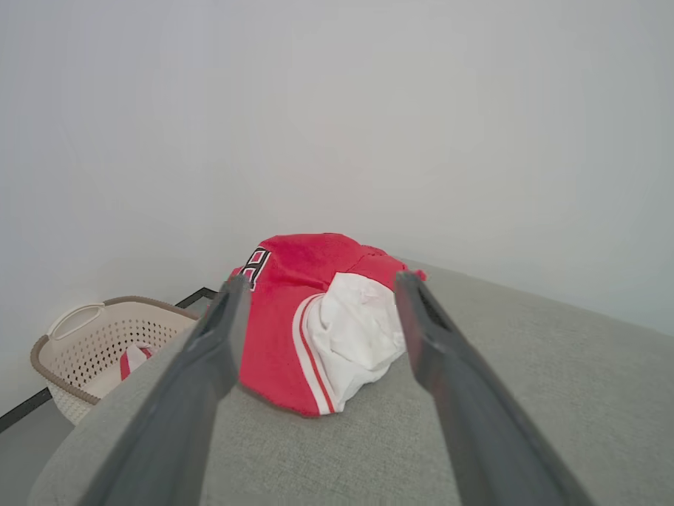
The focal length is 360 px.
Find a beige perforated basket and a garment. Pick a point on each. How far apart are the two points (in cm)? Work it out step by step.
Beige perforated basket: at (77, 353), depth ≈ 66.3 cm
Garment: at (323, 345), depth ≈ 29.8 cm
Offset across the image ≈ 47.3 cm
Depth offset = 66.3 - 29.8 = 36.5 cm
Total distance = √(offset across the image² + depth offset²) = √(47.3² + 36.5²) = 59.7 cm
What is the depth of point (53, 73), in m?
0.550
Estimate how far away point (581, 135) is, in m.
0.565
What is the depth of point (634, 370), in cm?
35.0
